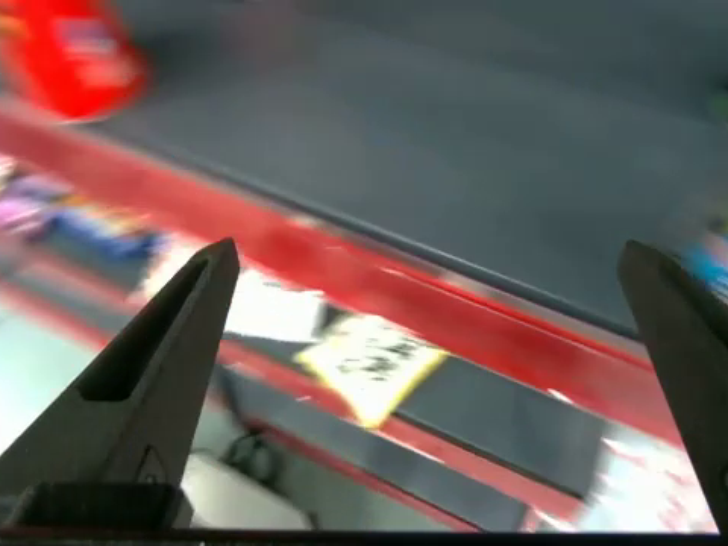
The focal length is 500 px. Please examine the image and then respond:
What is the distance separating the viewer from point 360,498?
3.326ft

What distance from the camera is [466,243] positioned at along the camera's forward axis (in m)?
0.213

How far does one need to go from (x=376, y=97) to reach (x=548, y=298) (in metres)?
0.139

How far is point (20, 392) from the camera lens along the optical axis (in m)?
1.169

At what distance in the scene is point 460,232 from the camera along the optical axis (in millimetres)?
216

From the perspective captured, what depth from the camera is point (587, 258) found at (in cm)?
20.6

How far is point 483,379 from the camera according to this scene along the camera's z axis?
601 millimetres

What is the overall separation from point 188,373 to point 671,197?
0.219 m

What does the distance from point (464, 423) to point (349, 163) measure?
428mm

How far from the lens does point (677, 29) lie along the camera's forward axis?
0.910 ft

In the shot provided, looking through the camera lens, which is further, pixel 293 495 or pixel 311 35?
pixel 293 495

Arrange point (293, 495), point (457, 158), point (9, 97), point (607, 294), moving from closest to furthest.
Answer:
point (607, 294) → point (457, 158) → point (9, 97) → point (293, 495)

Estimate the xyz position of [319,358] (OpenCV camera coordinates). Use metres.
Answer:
(-0.054, 0.104, 0.608)

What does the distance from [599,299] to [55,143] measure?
0.919 feet

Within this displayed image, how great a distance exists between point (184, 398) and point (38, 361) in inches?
52.20

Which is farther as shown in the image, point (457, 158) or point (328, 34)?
point (328, 34)

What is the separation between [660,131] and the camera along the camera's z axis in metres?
0.240

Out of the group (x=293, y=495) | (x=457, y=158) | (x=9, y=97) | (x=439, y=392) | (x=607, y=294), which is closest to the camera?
(x=607, y=294)

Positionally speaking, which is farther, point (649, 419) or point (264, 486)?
point (264, 486)

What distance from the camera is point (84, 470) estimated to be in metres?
0.064

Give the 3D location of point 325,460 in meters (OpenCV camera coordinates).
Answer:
(-0.075, 0.366, 0.977)

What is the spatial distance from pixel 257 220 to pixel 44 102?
14.4cm

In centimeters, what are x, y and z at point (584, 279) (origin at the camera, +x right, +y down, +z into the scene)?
(9.1, 0.3, 20.1)
